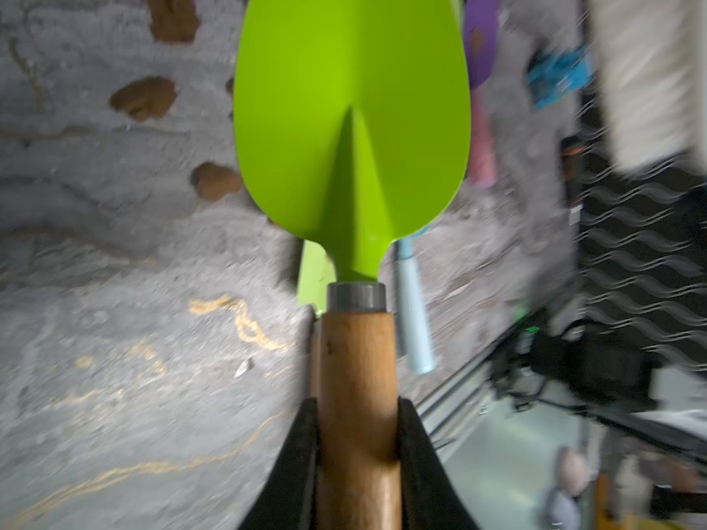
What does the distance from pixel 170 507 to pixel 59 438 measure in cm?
7.5

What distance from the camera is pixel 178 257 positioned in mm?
173

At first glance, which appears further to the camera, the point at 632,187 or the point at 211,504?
the point at 632,187

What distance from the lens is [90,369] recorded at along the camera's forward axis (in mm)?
156

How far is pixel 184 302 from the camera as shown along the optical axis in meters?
0.178

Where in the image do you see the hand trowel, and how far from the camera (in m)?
(351, 115), 0.088 m

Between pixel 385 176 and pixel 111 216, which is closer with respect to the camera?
pixel 385 176

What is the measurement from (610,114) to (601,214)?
0.639 m

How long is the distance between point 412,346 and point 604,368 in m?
0.268

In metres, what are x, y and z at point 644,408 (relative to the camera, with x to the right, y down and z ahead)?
(0.332, 0.152, 0.332)

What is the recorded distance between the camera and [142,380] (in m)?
0.170

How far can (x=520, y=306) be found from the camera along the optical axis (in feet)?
1.533

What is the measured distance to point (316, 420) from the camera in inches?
3.09

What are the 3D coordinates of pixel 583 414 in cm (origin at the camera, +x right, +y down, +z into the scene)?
(29.2, 17.7, 37.3)

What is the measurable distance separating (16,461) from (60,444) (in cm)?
1.4

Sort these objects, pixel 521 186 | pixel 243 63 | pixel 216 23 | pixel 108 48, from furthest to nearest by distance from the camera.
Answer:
pixel 521 186
pixel 216 23
pixel 108 48
pixel 243 63

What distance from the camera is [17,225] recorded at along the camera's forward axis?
0.134 m

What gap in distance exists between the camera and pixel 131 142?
0.504ft
